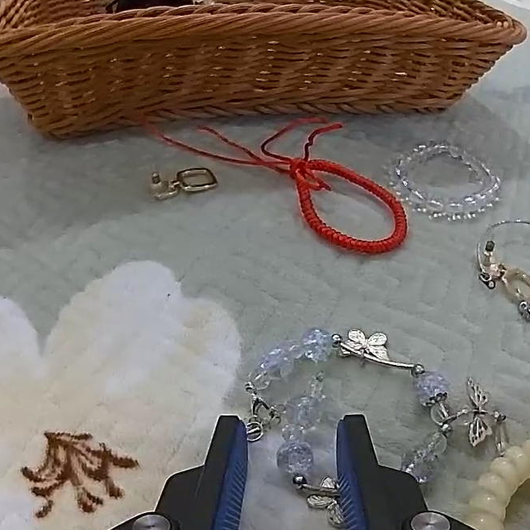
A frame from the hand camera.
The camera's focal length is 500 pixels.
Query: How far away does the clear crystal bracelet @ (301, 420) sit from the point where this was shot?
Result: About 0.130 m
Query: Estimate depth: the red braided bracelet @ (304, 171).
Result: About 0.195 m
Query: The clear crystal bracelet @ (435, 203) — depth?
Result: About 0.203 m
